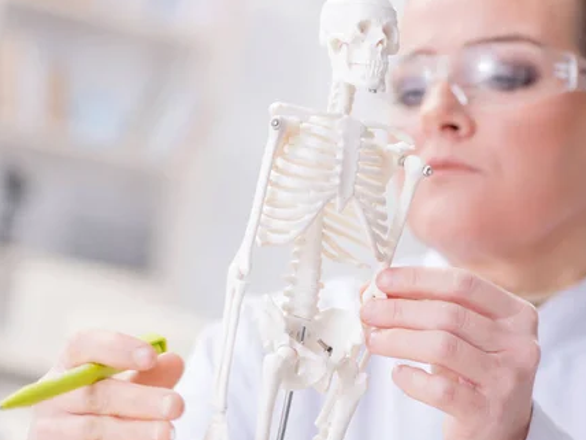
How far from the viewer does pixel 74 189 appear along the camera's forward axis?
407 centimetres

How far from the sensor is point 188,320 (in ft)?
10.0

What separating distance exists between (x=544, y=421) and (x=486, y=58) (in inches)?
22.6

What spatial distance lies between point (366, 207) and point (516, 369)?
0.55 feet

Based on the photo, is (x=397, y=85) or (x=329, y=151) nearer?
(x=329, y=151)

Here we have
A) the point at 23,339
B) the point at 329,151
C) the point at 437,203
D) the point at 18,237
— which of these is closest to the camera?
the point at 329,151

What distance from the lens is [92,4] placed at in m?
3.81

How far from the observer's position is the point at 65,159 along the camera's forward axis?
398cm

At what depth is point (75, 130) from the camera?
385 centimetres

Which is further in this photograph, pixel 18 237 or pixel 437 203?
pixel 18 237

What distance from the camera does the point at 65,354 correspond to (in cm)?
88

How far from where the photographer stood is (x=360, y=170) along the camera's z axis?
0.75 meters

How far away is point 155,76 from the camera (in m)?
4.06

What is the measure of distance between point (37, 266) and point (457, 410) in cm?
308

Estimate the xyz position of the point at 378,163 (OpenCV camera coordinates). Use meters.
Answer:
(0.06, -0.04, 0.76)

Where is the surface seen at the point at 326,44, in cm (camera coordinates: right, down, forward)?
(2, -13, 76)

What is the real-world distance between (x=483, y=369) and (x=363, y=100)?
2.38ft

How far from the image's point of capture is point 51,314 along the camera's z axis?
333 cm

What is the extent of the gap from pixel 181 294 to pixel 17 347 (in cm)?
103

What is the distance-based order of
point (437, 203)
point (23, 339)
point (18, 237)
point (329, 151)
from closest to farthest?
point (329, 151)
point (437, 203)
point (23, 339)
point (18, 237)

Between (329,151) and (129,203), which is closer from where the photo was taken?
(329,151)

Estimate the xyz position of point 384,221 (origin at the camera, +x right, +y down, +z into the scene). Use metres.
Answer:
(0.07, 0.00, 0.76)

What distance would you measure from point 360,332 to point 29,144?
3241 millimetres
